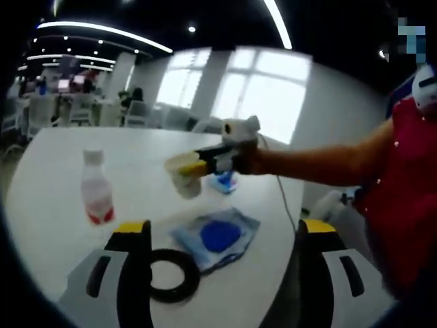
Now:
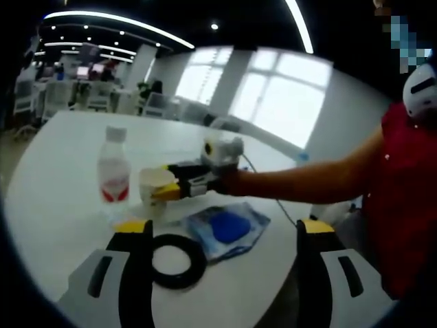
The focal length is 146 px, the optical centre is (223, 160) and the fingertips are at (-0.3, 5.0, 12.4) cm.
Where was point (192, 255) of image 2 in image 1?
[185, 268]
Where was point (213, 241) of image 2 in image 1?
[204, 252]
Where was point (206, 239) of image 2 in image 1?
[198, 250]
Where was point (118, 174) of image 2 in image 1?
[101, 196]
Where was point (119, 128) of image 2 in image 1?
[95, 151]
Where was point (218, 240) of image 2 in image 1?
[210, 250]
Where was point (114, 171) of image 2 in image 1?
[96, 194]
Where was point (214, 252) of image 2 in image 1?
[206, 262]
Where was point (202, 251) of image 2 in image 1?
[194, 263]
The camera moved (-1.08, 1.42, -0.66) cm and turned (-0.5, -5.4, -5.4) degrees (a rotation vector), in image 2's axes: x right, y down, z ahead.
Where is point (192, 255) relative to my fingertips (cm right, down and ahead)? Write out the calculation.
In image 1: (185, 268)
Lens distortion: too large to triangulate
Depth by eye ≈ 20.8 cm
Right of the camera ≈ -5.5 cm
Down from the camera ≈ 16.3 cm
From the fingertips = (right, down, depth) − fingertips = (-5.5, 16.3, 20.8) − (-0.3, 5.0, 12.4) = (-5.2, 11.3, 8.4) cm
Is that point where the fingertips would close? no
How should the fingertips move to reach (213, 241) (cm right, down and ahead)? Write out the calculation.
In image 1: (204, 252)
Lens distortion: too large to triangulate
Depth by eye ≈ 25.3 cm
Right of the camera ≈ -2.1 cm
Down from the camera ≈ 15.8 cm
From the fingertips = (right, down, depth) − fingertips = (-2.1, 15.8, 25.3) − (-0.3, 5.0, 12.4) = (-1.8, 10.8, 12.9) cm
Is that point where the fingertips would close? no
